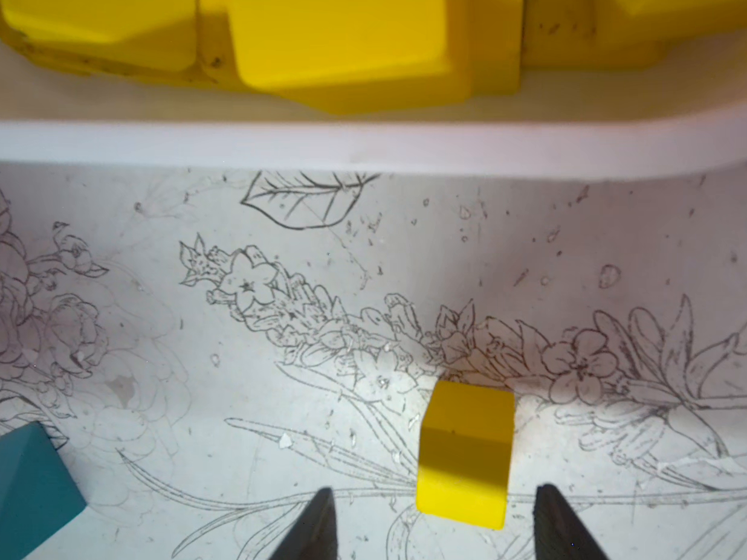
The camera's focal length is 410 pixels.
Question: Operator question: how far should I jog the arm left/right and up/down to center on the white tray @ (430, 144)? [centimeters]
Answer: Just 0.1 cm to the left and 7.9 cm up.

Question: Determine if the end effector, advanced 2 cm along its pointing direction, would still be short of the teal wedge @ (5, 508). Answer yes or no.
Answer: Yes

Question: Checking alignment with the teal wedge @ (5, 508): does the arm go left or right?
Answer: Looks like left.

Question: What is the distance between the camera and the white tray @ (430, 144)? [centimeters]
Answer: It's roughly 4.9 cm from the lens.

